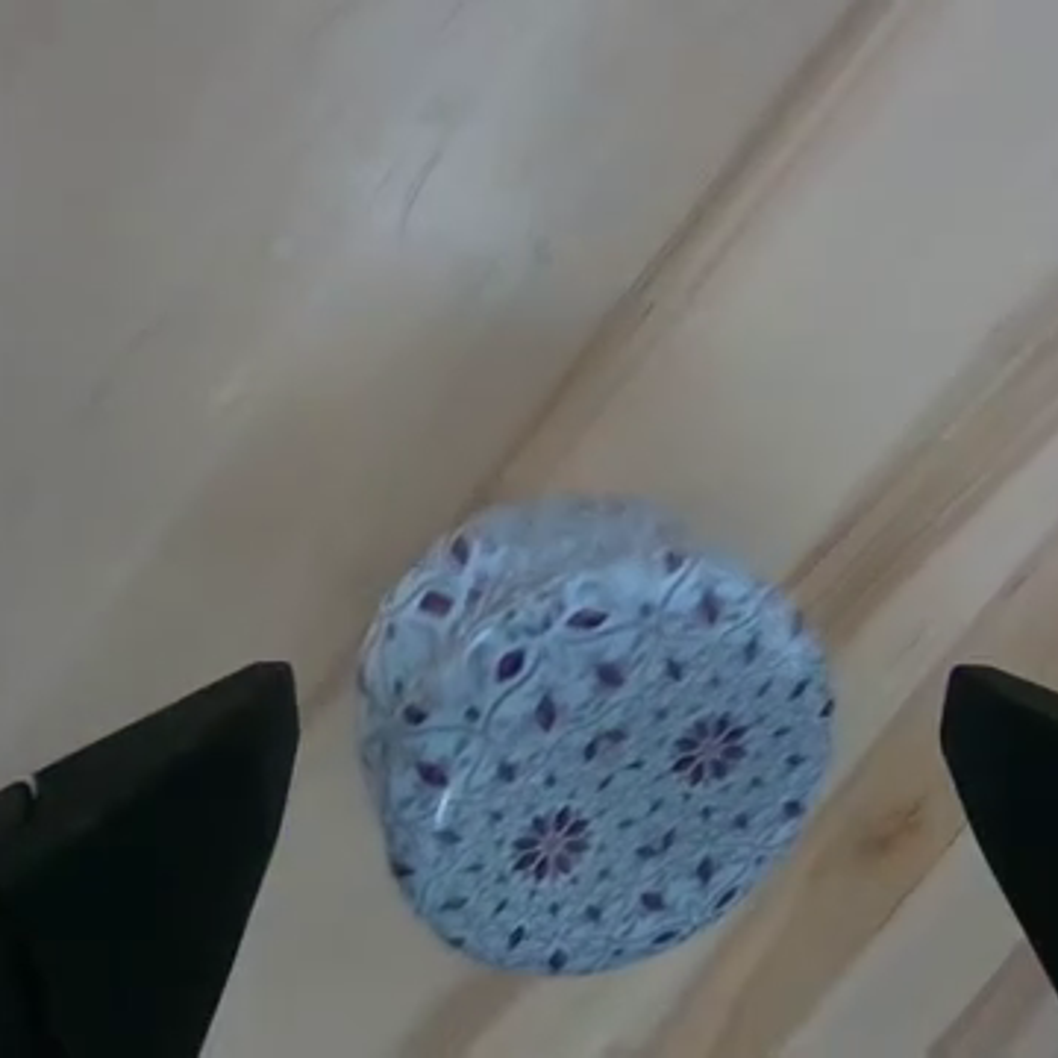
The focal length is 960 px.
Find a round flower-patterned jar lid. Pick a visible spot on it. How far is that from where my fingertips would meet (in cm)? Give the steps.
Where the fingertips would meet: pixel (628, 705), depth ≈ 11.0 cm
Round flower-patterned jar lid: pixel (595, 674), depth ≈ 11.1 cm
Forward = object depth − fingertip depth = 11.1 − 11.0 = 0.1 cm
Right of the fingertips ≈ -0.4 cm
Down from the fingertips ≈ -0.3 cm
Straight-line distance = √(forward² + right² + down²) = √(0.1² + (-0.4)² + (-0.3)²) = 0.5 cm
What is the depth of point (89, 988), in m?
0.068
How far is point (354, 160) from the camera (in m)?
0.121
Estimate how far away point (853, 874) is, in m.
0.201
